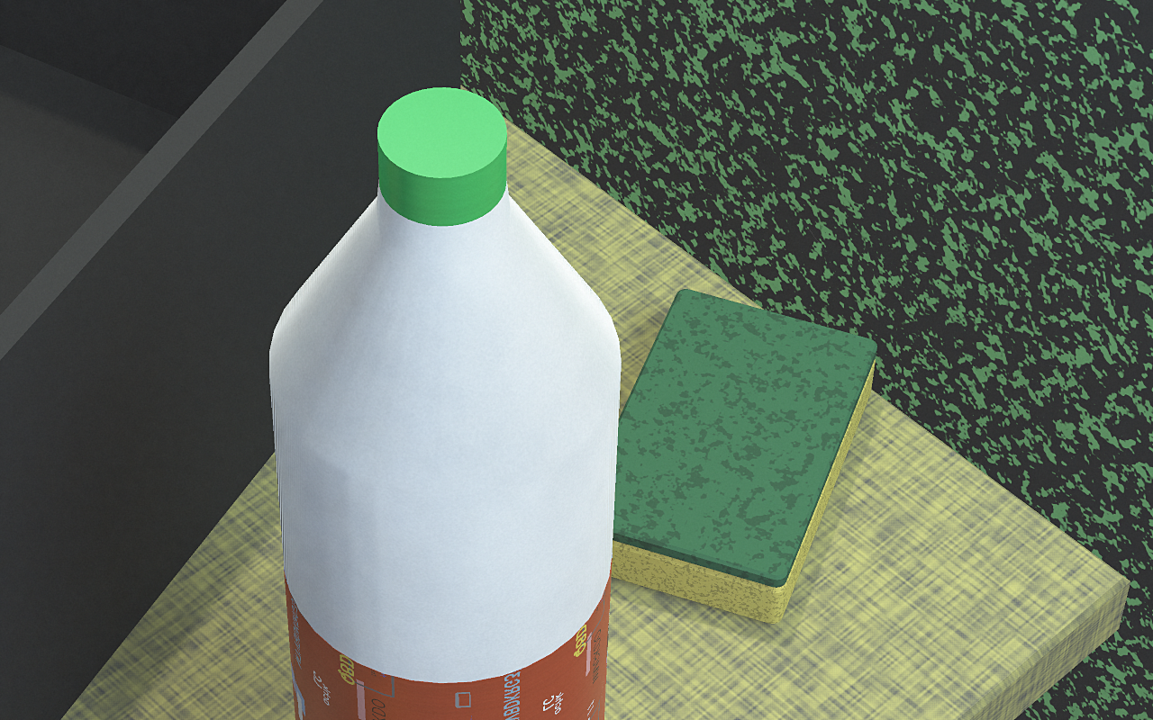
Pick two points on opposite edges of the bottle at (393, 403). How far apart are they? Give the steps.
Physical span ~ 8.6 cm
Opposite edges: (271, 403), (619, 403)
Span in pixels = 619 - 271 = 348 px
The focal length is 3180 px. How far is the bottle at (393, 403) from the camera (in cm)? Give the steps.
Depth = focal length * physical span / span in pixels = 3180 * 8.6 / 348 = 78.6 cm
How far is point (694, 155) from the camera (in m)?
1.34
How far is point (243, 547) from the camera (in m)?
1.05
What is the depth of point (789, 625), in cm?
103.1
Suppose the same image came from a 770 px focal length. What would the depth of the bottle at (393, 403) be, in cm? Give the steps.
Depth = focal length * physical span / span in pixels = 770 * 8.6 / 348 = 19.0 cm
